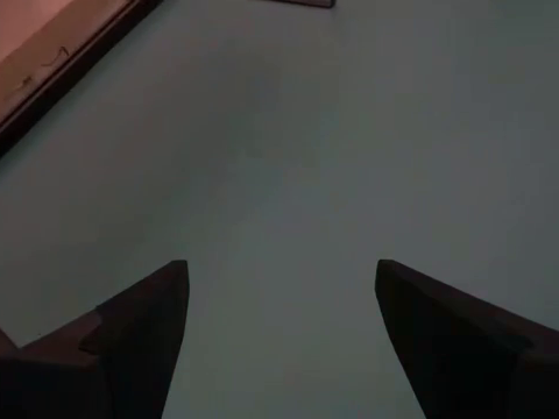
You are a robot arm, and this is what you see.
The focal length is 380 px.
From the camera's point of view, which is nearer: the surface at [155, 231] or the surface at [199, 305]?
surface at [199, 305]
Looking at this photo, what's the depth of the surface at [177, 274] (millimeters)? Leave out the unit.
94
Pick the farther one: the surface at [499, 92] or the surface at [96, 86].
surface at [96, 86]
Report the depth value at the surface at [157, 264]. Report lengths in millimeters. Leave out the unit.
252
How far is the surface at [199, 305] away from the surface at [177, 274] (millimeters)? Leave out the unit.
146
